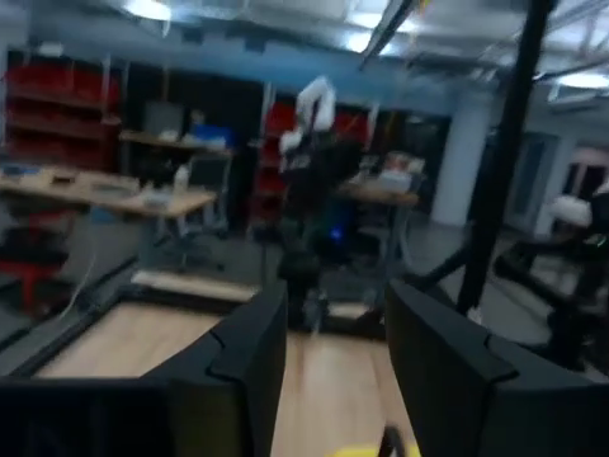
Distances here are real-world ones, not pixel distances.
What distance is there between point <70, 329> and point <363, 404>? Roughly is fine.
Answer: 51 cm.
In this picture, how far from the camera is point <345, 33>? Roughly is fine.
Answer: 439 cm.
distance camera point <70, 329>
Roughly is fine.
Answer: 71 cm.
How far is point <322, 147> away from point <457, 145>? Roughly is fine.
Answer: 468 cm.
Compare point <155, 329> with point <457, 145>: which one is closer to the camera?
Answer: Point <155, 329>.
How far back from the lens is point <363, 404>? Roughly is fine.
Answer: 65 cm.
